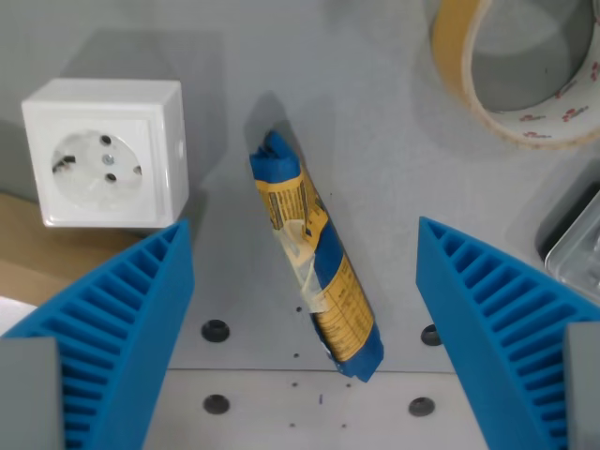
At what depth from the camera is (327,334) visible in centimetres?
31.4

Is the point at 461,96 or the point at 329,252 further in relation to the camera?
the point at 329,252

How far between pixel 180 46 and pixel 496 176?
0.18 m

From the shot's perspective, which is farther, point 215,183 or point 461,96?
point 215,183

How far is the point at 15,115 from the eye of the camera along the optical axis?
0.29 m

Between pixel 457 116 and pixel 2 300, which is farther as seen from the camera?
pixel 457 116

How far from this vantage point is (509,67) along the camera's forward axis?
0.29 meters

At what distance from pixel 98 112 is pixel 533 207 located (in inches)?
9.28

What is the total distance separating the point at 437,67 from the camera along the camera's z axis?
0.938 feet

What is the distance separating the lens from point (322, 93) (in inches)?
11.45

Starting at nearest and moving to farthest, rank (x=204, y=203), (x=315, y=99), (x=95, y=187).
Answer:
1. (x=95, y=187)
2. (x=315, y=99)
3. (x=204, y=203)

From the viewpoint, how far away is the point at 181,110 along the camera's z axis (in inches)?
11.30

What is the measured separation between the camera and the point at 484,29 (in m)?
0.28

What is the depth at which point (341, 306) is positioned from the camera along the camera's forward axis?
12.30 inches

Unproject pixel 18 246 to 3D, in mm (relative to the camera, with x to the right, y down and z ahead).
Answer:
(-139, 7, 279)

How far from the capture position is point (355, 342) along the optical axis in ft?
1.06

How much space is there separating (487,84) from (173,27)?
159 millimetres

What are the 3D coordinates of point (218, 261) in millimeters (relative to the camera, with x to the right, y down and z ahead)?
(-49, 18, 333)

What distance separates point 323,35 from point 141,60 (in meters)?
0.09

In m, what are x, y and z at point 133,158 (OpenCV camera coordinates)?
(-0.078, -0.033, 0.262)

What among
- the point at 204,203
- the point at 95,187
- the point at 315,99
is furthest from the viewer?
the point at 204,203

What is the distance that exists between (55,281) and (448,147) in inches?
8.28

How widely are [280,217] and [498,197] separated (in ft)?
0.42
